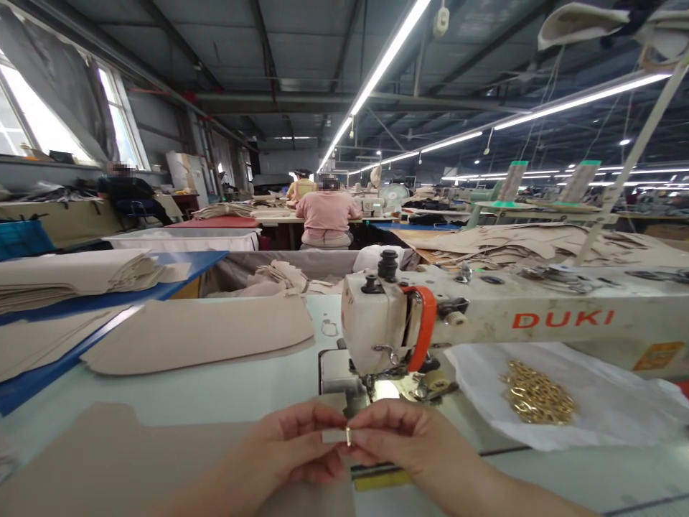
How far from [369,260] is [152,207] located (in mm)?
3434

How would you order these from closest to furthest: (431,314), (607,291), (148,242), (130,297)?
(431,314) → (607,291) → (130,297) → (148,242)

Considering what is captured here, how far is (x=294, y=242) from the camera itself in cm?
218.8

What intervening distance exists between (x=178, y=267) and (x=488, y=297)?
2.619ft

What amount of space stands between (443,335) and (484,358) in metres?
0.237

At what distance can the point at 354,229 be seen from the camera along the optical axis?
6.841ft

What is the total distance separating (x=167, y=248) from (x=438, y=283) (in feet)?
4.746

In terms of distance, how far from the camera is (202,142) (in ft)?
18.397

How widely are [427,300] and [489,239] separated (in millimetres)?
983

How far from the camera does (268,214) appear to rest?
1921mm

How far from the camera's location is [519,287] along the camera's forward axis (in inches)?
8.62

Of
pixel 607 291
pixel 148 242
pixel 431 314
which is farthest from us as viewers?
pixel 148 242

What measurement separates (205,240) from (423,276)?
1318mm

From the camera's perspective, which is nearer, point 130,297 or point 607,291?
point 607,291

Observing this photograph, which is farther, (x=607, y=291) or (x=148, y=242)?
(x=148, y=242)

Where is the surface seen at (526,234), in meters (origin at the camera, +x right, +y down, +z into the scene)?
(0.719, -0.126, 0.883)

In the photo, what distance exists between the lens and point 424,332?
16.5 centimetres

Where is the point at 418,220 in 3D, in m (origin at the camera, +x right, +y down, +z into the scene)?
(0.656, -0.444, 1.997)

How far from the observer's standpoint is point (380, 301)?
0.643 feet

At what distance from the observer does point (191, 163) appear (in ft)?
17.702

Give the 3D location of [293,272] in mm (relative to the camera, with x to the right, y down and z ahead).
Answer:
(-154, 58, 717)

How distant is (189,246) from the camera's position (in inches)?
48.81

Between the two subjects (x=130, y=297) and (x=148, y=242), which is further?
(x=148, y=242)
